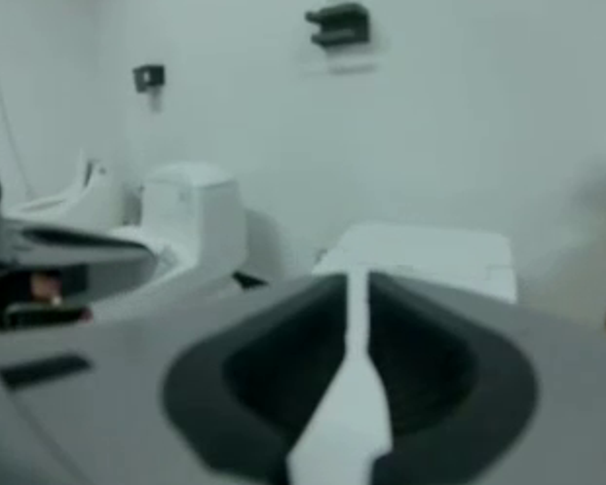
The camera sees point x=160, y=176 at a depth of 102.9 cm.
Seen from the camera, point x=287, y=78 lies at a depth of 89.2 cm.
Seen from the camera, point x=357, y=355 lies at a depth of 44.0 cm.
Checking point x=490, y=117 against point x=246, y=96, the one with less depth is point x=490, y=117.
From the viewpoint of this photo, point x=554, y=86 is 47.5 cm away.
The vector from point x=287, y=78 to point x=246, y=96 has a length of 21.6 cm.
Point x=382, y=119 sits 76.9 cm from the camera.
